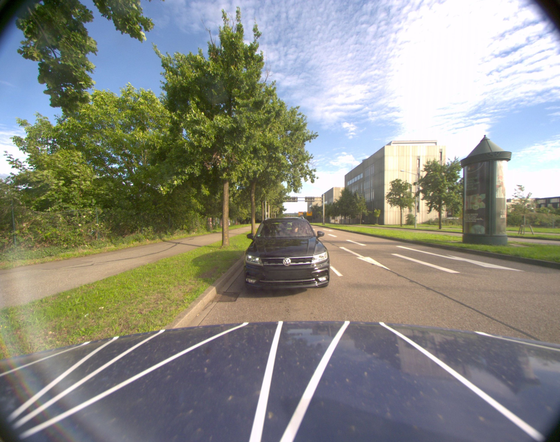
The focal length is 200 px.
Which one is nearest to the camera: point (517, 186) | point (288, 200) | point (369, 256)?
point (369, 256)

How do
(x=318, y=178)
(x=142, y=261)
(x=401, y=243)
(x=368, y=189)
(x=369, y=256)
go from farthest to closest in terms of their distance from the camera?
(x=368, y=189), (x=318, y=178), (x=401, y=243), (x=369, y=256), (x=142, y=261)

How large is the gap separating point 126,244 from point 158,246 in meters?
1.54

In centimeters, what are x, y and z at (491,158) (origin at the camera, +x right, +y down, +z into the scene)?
(964, -295, 902)

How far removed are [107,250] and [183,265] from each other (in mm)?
4844

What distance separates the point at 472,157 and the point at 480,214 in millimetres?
2824

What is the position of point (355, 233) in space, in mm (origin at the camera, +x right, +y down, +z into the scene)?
(7853, 1101, 20887)

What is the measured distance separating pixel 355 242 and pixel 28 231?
1496 centimetres

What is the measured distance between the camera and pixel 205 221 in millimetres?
20917

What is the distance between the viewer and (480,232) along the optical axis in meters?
9.41

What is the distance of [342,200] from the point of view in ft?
217

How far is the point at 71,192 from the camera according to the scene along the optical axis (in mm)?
8855

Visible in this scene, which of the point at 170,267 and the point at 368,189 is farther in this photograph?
the point at 368,189

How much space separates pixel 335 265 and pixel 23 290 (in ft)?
26.7

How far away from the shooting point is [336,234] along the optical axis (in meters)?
20.0

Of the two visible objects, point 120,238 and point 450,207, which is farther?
point 450,207

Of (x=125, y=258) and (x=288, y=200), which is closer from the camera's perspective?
(x=125, y=258)

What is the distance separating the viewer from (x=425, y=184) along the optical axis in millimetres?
29625

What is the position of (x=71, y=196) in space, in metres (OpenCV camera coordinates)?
(-9.45, -1.19, 8.87)

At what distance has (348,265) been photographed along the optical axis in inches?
274

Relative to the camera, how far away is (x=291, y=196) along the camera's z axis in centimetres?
4498

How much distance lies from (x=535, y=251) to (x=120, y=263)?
15.7 m

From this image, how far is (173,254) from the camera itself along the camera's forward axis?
9154 mm
